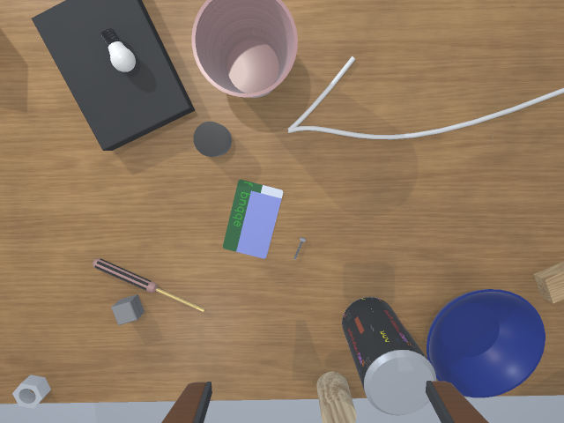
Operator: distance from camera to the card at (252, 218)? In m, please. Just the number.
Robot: 0.40
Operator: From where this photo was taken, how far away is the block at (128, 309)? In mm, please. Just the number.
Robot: 398
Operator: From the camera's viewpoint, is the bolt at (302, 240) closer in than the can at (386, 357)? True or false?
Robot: false
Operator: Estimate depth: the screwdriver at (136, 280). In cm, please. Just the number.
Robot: 40
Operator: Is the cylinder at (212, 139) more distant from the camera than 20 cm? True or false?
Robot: true
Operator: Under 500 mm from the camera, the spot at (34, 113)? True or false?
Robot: true
